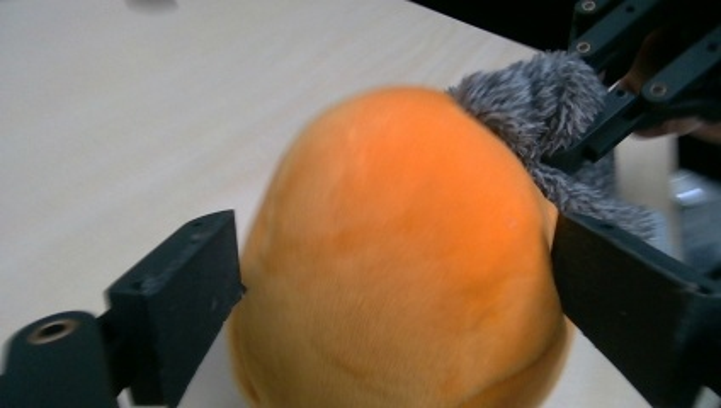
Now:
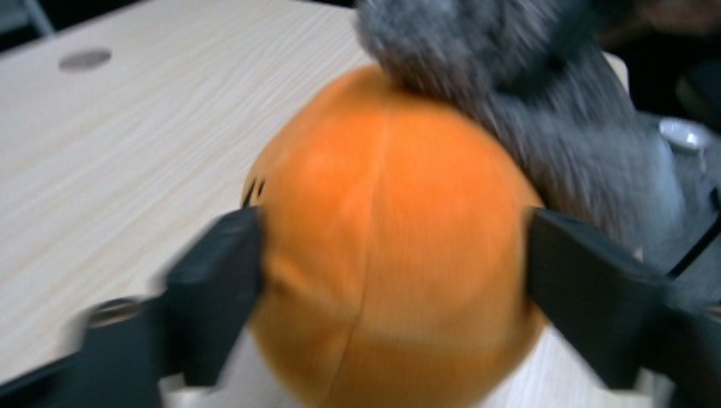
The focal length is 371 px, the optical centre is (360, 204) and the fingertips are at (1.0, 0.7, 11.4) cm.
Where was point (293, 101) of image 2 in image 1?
[357, 79]
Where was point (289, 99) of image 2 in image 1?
[353, 77]
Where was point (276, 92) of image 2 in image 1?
[340, 68]
